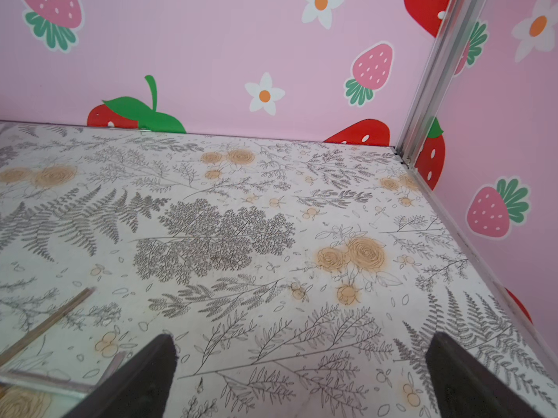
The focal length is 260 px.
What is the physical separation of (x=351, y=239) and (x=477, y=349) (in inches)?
5.50

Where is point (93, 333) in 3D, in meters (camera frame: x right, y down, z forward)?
(-0.134, 0.084, 0.207)

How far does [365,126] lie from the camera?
473 millimetres

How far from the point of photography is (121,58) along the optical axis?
0.396 m

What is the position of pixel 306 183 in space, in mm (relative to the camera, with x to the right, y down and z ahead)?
(39, -33, 357)

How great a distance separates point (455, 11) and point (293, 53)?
0.794ft

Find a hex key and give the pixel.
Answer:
(32,337)

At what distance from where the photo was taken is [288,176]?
366mm

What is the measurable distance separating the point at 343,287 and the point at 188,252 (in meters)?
0.151

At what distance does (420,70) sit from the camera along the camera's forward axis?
1.360 feet

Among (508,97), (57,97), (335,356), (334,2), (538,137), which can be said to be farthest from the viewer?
(57,97)

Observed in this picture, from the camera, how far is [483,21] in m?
0.332

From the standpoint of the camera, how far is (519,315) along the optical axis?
0.252 m

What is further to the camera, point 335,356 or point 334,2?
point 334,2

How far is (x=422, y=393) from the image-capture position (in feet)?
0.609

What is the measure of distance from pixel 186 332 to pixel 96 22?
0.400 metres

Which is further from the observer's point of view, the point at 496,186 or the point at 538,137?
the point at 496,186

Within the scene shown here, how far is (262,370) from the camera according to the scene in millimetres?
193
